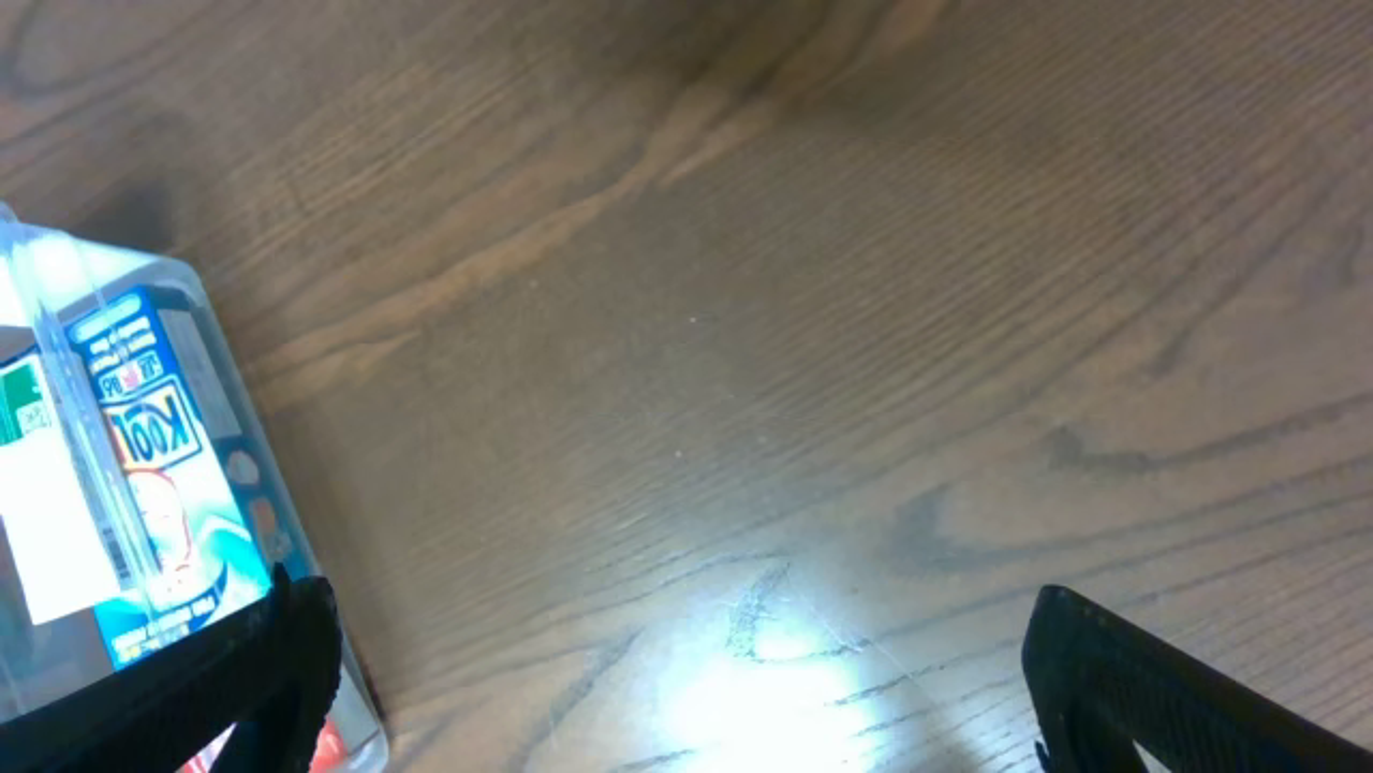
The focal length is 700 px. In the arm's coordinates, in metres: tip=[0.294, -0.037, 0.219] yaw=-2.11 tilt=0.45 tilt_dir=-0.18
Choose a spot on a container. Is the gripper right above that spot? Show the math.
Container: pixel (151, 524)
Where the gripper would land: (768, 456)
Gap right in the image ≈ -0.299 m
Gap up in the image ≈ -0.037 m
Image right, in the arm's axes = (cos(yaw), sin(yaw)) = (cos(-2.11), sin(-2.11)) = (-0.513, -0.858)
Image up, in the arm's axes = (-sin(yaw), cos(yaw)) = (0.858, -0.513)
Move = gap right * image right + gap up * image up = -0.299 * (-0.513, -0.858) + (-0.037) * (0.858, -0.513) = (0.122, 0.276) m
Target = tip + move = (0.294, -0.037) + (0.122, 0.276) = (0.416, 0.239) m
Distance to move = sqrt(0.122^2 + 0.276^2) = 0.302 m
Lined up (within 0.02 m)? 0.302 >= 0.02, so no
